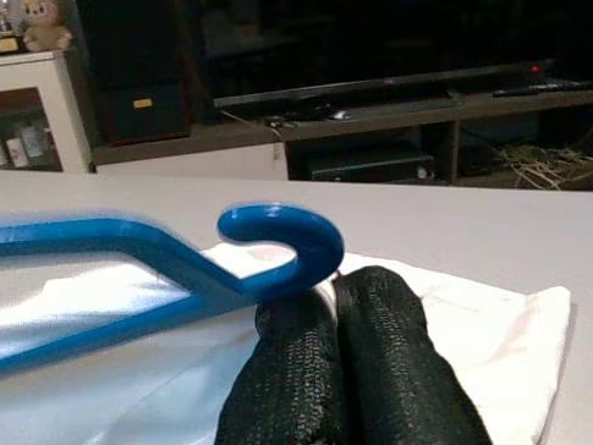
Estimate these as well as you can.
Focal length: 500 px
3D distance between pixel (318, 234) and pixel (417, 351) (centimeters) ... 2.3
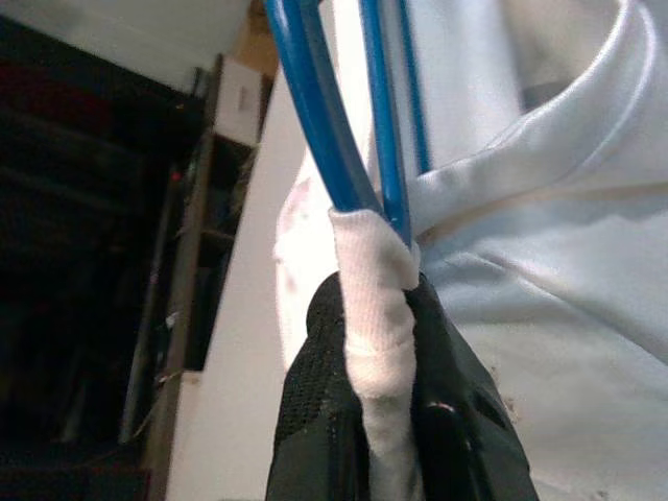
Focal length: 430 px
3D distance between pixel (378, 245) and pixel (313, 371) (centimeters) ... 2.3
